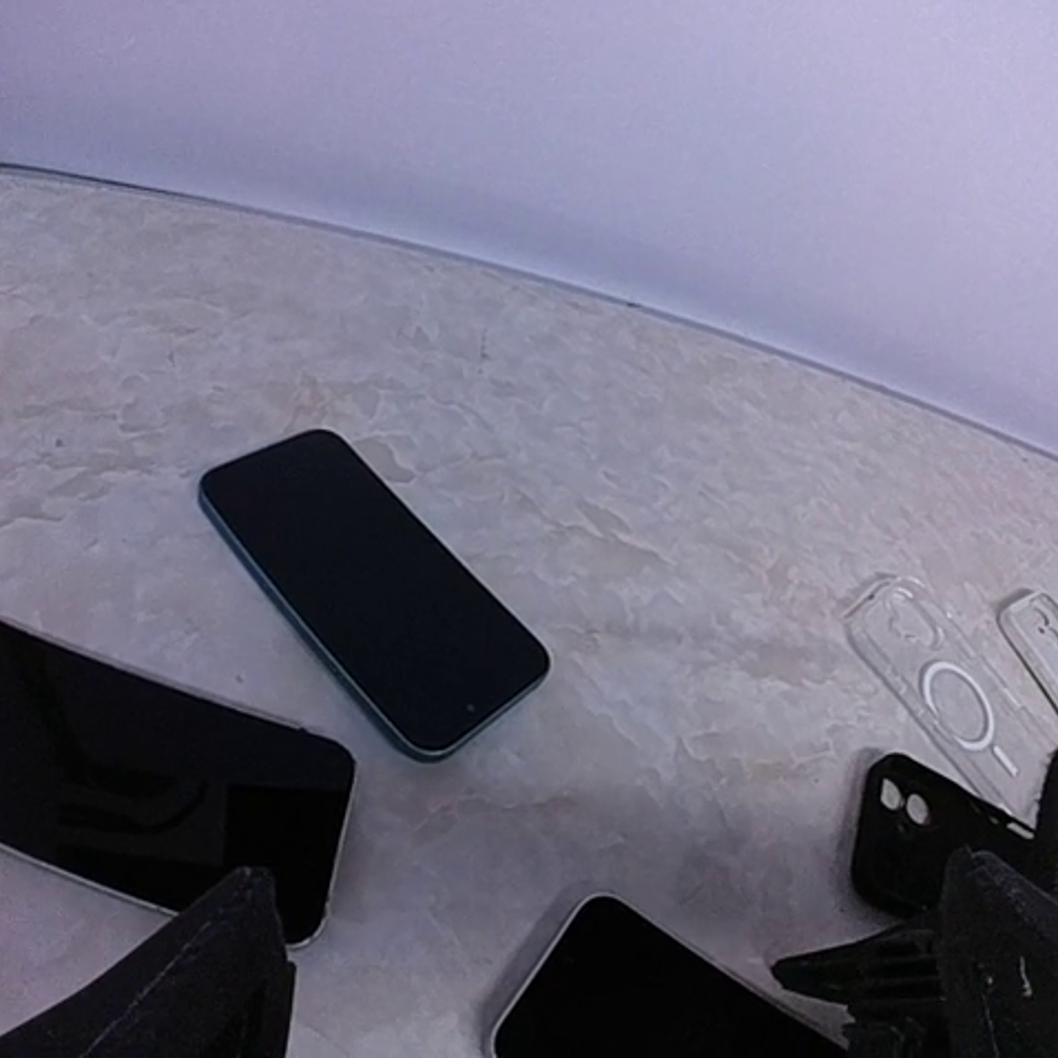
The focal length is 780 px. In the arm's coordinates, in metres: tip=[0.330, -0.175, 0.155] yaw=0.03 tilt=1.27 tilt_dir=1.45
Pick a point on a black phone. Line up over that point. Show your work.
Black phone: pixel (616, 986)
Spot straight below the gripper: (403, 1031)
Error right in the image ≈ 0.065 m
Error up in the image ≈ 0.020 m
Image right, in the arm's axes = (cos(yaw), sin(yaw)) = (cos(0.03), sin(0.03)) = (1.000, 0.030)
Image up, in the arm's axes = (-sin(yaw), cos(yaw)) = (-0.030, 1.000)
Move = error right × image right + error up × image up = 0.065 × (1.000, 0.030) + 0.020 × (-0.030, 1.000) = (0.064, 0.022) m
Target = tip + move = (0.330, -0.175) + (0.064, 0.022) = (0.394, -0.153) m
Length of the move = √(0.064² + 0.022²) = 0.068 m
Already lined up (within 0.02 m)? 0.068 ≥ 0.02, so no
